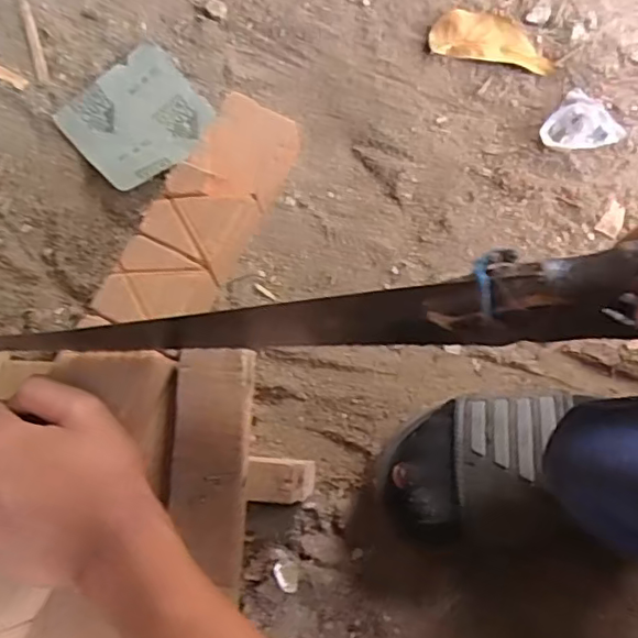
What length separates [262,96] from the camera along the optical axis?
559mm

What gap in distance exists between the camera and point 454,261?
51.0 cm

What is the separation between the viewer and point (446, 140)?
0.532 meters

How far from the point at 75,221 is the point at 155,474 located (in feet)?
0.894

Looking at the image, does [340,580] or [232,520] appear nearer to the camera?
[232,520]

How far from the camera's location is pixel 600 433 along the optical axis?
24.9cm

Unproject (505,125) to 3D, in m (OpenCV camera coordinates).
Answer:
(0.159, -0.164, 0.531)

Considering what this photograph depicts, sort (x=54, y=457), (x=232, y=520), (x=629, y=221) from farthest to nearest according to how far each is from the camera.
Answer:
(x=629, y=221) > (x=232, y=520) > (x=54, y=457)

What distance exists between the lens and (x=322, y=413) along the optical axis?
0.493 meters

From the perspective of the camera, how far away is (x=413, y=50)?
54.9 cm

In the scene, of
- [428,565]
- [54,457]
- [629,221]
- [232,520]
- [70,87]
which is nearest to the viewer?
[54,457]

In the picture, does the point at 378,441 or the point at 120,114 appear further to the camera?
the point at 120,114

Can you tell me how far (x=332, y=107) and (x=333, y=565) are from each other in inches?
14.91

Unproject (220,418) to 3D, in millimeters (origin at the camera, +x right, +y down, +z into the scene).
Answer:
(-58, 58, 366)

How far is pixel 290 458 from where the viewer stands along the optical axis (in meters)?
0.491

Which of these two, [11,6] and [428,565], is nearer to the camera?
[428,565]

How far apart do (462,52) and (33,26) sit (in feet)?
1.256

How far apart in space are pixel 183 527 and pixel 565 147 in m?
0.412

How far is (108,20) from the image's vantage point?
1.874 feet

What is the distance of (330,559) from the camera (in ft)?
1.533

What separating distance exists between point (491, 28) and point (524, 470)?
1.234ft

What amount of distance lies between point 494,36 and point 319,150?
17.9 cm

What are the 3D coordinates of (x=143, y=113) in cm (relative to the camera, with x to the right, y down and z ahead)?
(-15.6, -18.3, 55.6)
